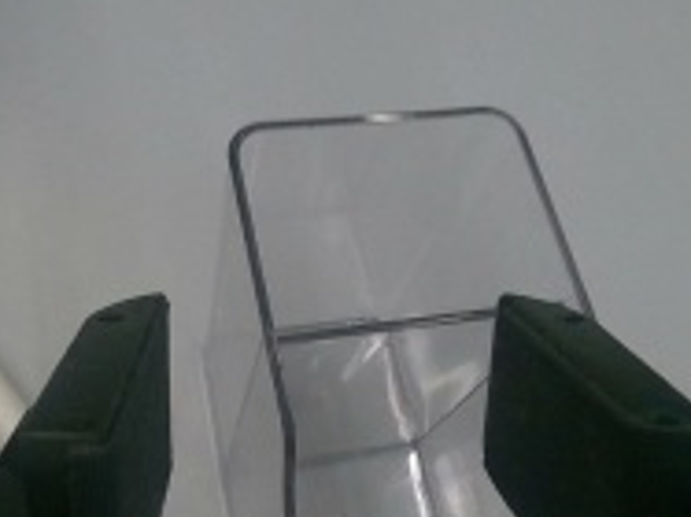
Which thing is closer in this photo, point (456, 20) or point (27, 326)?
point (27, 326)

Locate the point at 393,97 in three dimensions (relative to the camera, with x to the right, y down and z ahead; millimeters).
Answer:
(17, -59, 306)

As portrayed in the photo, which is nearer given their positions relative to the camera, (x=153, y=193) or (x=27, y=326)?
(x=27, y=326)

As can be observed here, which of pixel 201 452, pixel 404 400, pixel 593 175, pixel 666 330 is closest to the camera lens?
pixel 201 452

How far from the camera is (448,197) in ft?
0.60

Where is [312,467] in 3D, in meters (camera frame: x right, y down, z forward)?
(-0.010, 0.061, 0.230)

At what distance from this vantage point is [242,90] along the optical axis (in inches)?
11.45

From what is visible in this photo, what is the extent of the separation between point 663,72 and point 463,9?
83mm

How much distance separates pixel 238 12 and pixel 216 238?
100mm

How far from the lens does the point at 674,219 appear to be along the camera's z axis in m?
0.31

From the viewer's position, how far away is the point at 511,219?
0.567 ft

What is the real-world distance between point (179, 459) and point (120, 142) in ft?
0.37

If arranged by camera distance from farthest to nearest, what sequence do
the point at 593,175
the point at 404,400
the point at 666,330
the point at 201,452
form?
1. the point at 593,175
2. the point at 666,330
3. the point at 404,400
4. the point at 201,452

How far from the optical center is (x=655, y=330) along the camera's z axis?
28.2cm

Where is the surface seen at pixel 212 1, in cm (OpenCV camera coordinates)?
(-5.1, -9.8, 30.8)

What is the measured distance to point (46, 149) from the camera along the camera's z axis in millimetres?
259

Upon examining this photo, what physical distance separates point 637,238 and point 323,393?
0.432 feet

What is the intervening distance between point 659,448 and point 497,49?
27.4cm

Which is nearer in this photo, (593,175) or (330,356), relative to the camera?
(330,356)

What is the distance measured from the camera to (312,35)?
1.023 ft

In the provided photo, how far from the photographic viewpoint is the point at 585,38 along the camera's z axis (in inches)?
13.51

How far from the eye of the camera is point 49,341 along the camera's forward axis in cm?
22.8

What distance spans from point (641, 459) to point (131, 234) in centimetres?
20.2
